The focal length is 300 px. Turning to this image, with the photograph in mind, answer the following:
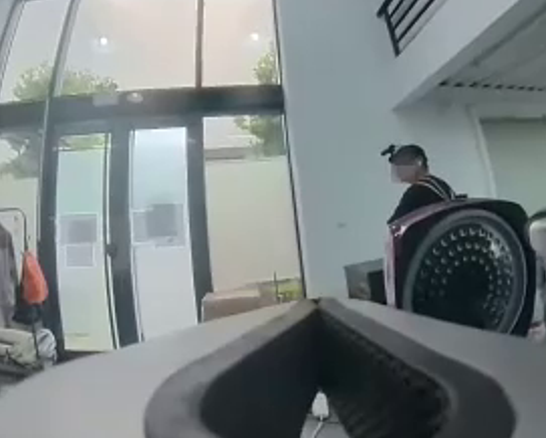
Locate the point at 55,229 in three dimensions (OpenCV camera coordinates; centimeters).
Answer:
(-220.2, 19.0, 285.9)

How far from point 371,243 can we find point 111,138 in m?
2.827

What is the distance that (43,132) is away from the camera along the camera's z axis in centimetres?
279.2

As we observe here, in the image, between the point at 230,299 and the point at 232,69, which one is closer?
the point at 230,299

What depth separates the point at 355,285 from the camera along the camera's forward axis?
2329mm

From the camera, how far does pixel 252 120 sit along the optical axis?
122.84 inches

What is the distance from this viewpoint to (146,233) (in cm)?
296.5

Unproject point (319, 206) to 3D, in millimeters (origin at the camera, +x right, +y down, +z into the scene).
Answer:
(434, -107, 2863)

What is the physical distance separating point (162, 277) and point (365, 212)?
205.4 centimetres

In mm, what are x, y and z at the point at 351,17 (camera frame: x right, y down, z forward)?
(895, -2345, 2958)

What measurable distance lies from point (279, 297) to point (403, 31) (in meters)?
3.086

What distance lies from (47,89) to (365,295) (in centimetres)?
380.9

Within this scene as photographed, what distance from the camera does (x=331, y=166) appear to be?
2.885 m

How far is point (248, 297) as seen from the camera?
2595 millimetres

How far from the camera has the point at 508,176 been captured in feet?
10.127

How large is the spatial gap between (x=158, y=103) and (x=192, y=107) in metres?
0.368

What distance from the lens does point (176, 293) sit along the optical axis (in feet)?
9.757

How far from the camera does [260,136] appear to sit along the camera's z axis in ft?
10.216

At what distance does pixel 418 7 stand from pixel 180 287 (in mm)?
3683
